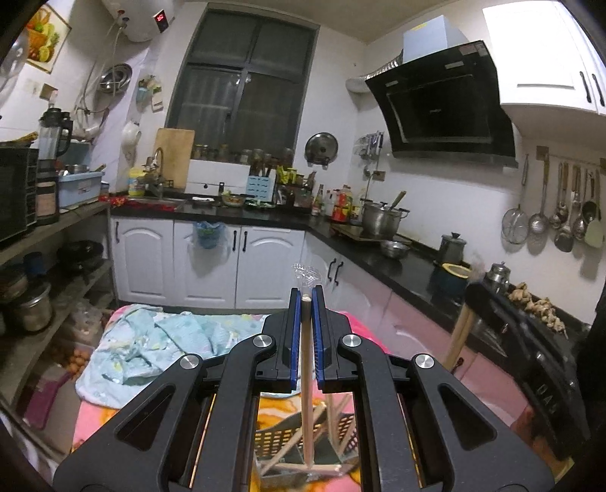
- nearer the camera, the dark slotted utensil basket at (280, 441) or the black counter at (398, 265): The dark slotted utensil basket
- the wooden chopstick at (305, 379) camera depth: 12 centimetres
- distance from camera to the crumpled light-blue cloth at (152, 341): 43 centimetres
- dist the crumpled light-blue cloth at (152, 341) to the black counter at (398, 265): 90 centimetres
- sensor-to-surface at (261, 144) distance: 186 centimetres
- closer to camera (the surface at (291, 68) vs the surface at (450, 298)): The surface at (450, 298)
